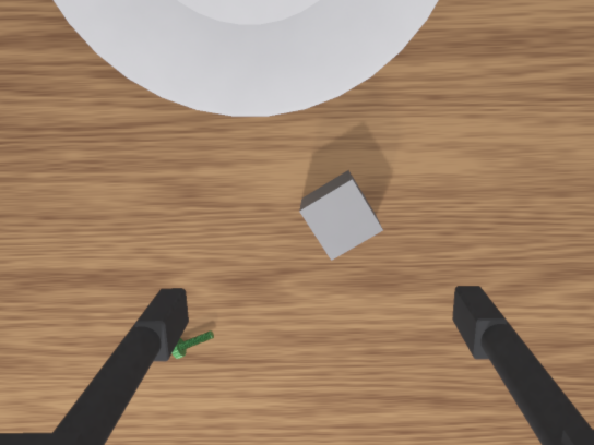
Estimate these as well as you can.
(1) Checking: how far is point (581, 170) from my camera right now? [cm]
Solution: 29.6
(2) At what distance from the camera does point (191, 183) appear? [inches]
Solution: 12.3
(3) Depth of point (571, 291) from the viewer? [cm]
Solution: 31.8
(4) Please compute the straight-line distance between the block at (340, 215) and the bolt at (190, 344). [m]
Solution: 0.147
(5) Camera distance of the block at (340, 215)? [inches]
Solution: 10.8
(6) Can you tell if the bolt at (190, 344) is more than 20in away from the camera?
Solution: no
